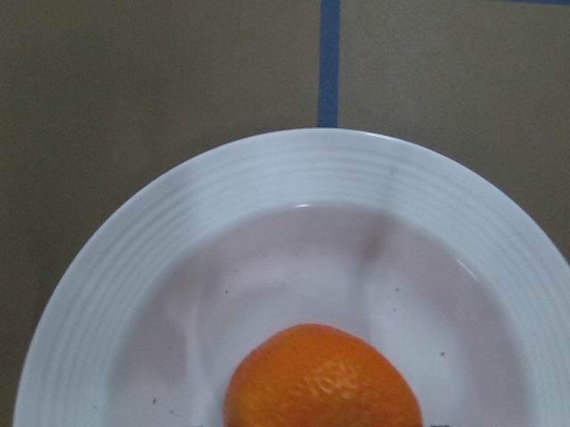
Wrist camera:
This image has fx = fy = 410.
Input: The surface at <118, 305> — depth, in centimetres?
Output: Depth: 15.7 centimetres.
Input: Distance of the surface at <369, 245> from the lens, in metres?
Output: Looks like 0.176 metres.
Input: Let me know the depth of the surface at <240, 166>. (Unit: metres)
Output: I'd say 0.166 metres.
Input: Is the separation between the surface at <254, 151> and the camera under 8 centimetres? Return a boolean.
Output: false
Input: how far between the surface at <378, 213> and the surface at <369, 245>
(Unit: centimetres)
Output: Around 1.5 centimetres.
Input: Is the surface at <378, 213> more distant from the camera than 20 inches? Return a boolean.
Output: false
